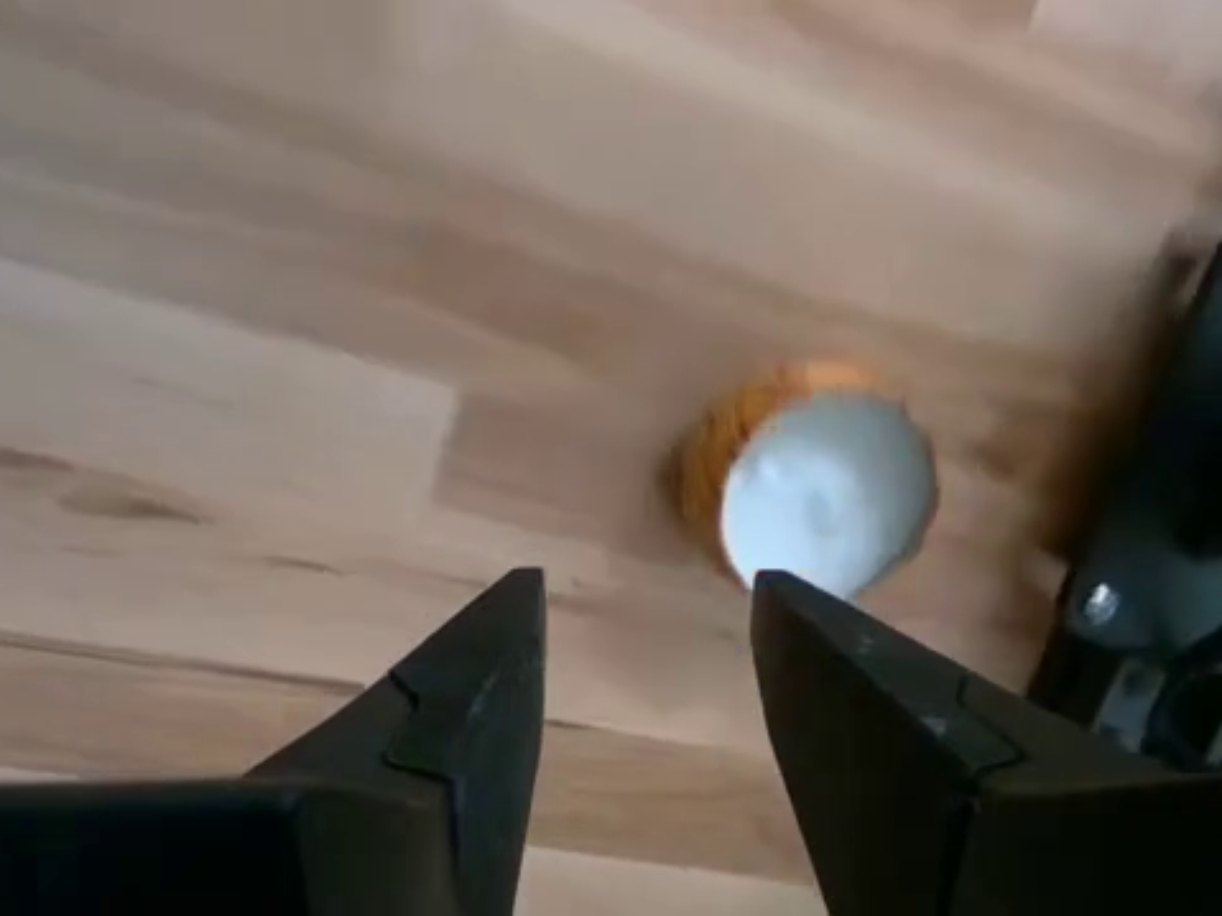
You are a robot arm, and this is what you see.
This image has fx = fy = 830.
estimated depth of the orange candle bowl seen at (812, 483) (cm) ... 20.8
the orange candle bowl seen at (812, 483) width across (cm) ... 6.1
